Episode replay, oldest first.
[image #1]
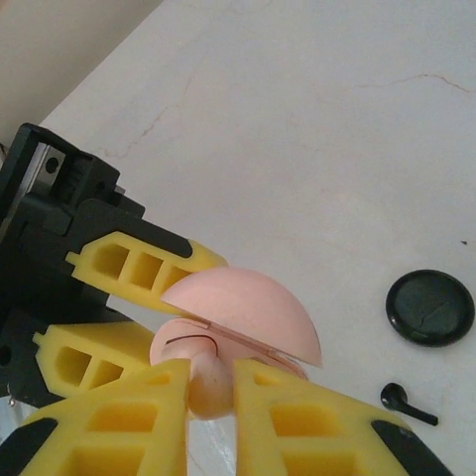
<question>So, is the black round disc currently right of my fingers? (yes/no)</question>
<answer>Yes</answer>
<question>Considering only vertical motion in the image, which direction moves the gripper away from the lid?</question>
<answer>Down</answer>
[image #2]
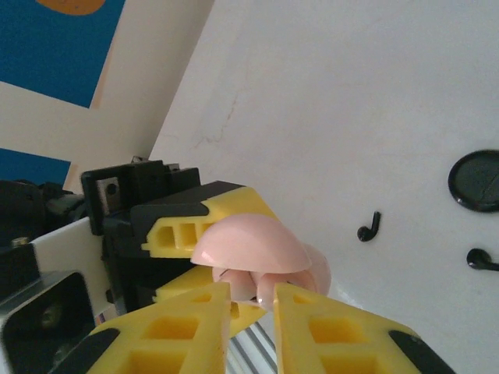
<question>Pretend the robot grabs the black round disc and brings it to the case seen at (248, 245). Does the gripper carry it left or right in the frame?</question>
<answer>Left</answer>
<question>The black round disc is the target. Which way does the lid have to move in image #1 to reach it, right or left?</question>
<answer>Right</answer>
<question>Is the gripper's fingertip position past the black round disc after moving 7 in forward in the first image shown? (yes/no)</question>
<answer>Yes</answer>
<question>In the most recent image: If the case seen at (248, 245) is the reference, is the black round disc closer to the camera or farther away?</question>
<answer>Farther</answer>
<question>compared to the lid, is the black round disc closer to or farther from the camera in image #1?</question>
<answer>Farther</answer>
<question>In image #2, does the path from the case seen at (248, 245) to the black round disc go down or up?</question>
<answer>Up</answer>
